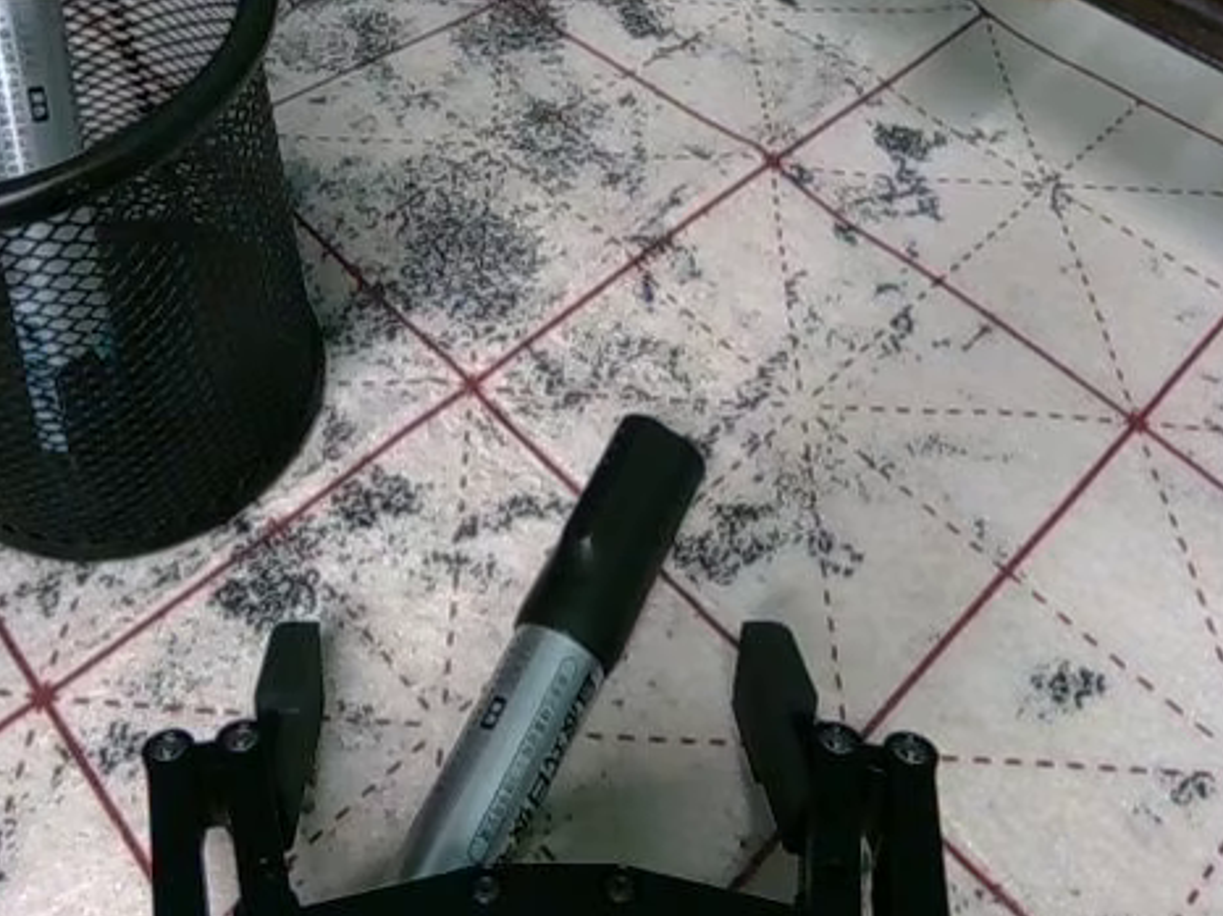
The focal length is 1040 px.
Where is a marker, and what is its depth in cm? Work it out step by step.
Position in the image: (578, 615)
Endpoints: (512, 641), (599, 685)
Apparent size = sqrt((599 - 512)^2 + (685 - 641)^2) = 97 px
Real size ≈ 1.6 cm
Depth = focal length * real size / apparent size = 1040 * 1.6 / 97 = 17.2 cm
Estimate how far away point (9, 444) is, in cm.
16.6
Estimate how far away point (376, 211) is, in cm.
25.1
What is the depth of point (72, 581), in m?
0.19
